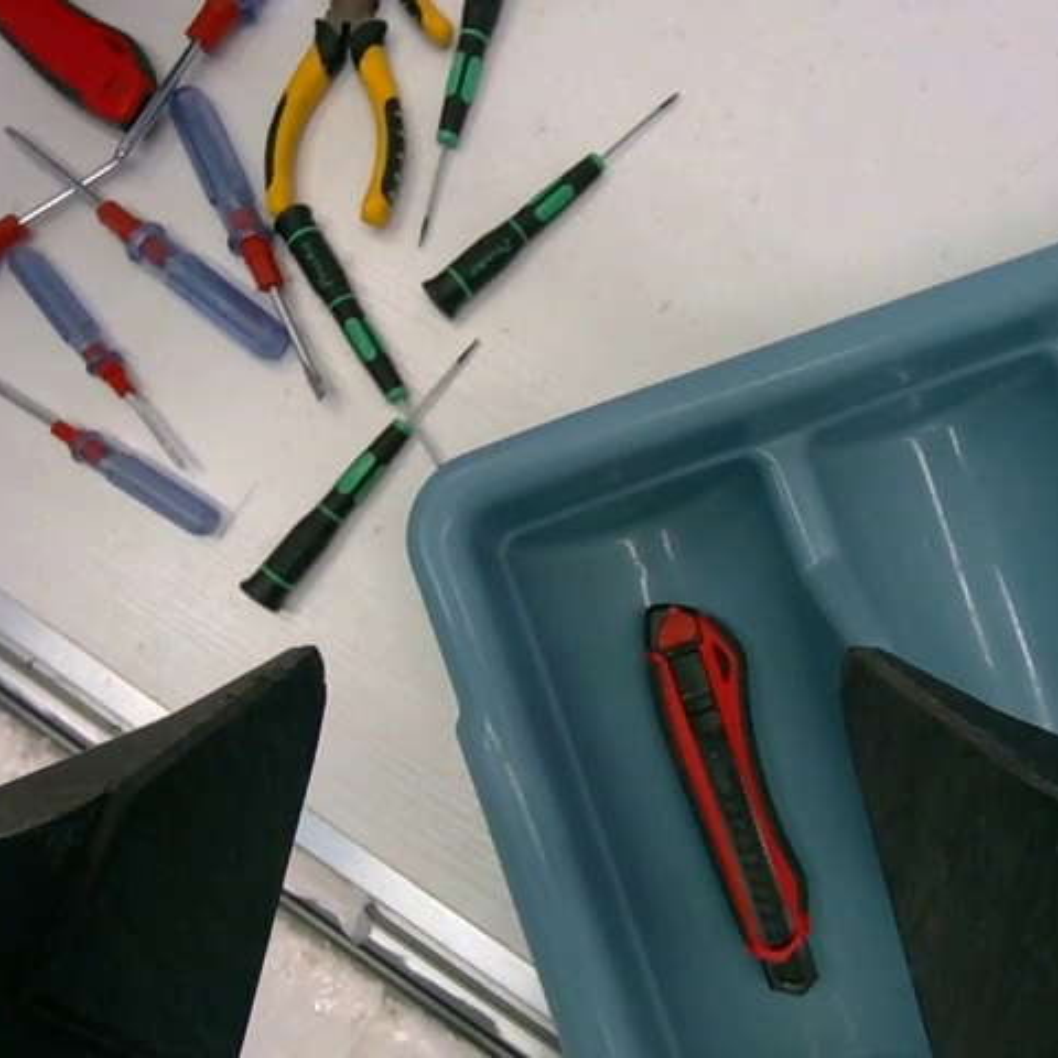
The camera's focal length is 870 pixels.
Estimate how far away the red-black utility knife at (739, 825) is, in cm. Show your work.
True span ≈ 15.5 cm
Endpoints: (679, 606), (785, 991)
Span in pixels = √((785 − 679)² + (991 − 606)²) = 399 px
Depth = focal length × true span / span in pixels = 870 × 15.5 / 399 = 33.8 cm
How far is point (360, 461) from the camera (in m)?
0.368
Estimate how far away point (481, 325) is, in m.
0.383
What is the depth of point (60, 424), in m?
0.376
